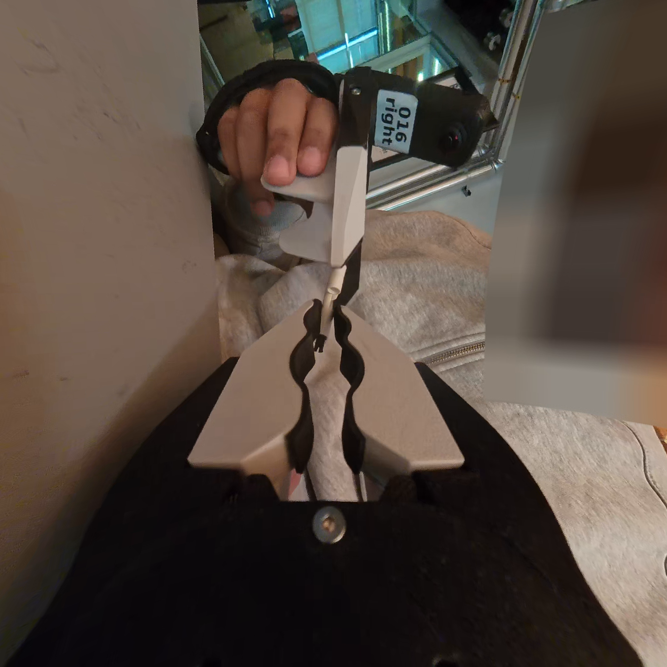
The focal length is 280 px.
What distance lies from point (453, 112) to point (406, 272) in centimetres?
12.7

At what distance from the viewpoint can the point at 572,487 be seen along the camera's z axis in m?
0.199

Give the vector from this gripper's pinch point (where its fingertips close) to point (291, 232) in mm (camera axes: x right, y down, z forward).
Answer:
(-30, -57, 45)

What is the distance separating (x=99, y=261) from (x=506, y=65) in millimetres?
3246

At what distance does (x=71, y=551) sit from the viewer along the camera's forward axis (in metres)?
0.061

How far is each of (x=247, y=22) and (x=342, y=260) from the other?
4688 mm

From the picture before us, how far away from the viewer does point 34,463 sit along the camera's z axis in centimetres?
6.0

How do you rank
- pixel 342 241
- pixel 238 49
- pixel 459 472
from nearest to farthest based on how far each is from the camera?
pixel 459 472
pixel 342 241
pixel 238 49

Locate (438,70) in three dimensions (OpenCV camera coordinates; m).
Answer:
(1.168, -2.937, 3.119)

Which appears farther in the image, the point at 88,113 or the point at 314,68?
the point at 314,68

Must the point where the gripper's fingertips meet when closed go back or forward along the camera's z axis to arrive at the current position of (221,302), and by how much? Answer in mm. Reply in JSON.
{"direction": "forward", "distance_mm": 31}

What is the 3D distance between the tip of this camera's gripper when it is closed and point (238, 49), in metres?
4.629

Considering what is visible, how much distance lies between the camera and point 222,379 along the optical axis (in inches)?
3.42

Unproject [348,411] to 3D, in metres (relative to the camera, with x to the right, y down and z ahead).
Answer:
(0.004, 0.022, 0.078)

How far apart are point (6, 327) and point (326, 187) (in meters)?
0.132

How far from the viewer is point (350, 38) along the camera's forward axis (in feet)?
13.921

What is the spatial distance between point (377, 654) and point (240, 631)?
0.062 ft

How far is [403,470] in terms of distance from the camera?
2.53 inches

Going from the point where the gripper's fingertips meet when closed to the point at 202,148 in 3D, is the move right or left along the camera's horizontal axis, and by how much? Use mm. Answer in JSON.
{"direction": "left", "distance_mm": 93}

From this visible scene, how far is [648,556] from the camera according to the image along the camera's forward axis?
192 mm

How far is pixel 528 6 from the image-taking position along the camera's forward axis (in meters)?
1.886

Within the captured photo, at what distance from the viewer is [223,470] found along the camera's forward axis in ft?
0.207

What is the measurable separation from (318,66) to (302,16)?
583.3 cm

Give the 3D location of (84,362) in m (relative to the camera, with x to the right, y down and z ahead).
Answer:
(-0.068, 0.008, 0.077)

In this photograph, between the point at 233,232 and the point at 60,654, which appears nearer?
the point at 60,654

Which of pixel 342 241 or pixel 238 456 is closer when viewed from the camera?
pixel 238 456

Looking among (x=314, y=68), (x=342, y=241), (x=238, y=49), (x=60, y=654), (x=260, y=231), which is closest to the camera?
(x=60, y=654)
